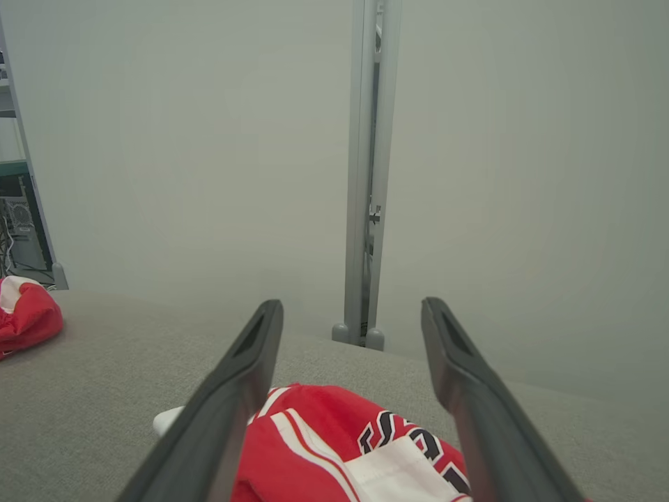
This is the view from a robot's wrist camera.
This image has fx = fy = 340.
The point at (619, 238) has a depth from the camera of 48.8 centimeters.
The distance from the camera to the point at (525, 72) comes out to 49.2 centimeters.
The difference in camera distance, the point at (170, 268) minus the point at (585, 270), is 32.8 centimeters.
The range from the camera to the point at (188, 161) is 73.8 centimeters.
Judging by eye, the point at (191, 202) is 76.5 centimeters from the camera.
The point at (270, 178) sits 68.3 centimeters from the camera.
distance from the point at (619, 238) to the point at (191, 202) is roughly 78.7 centimeters
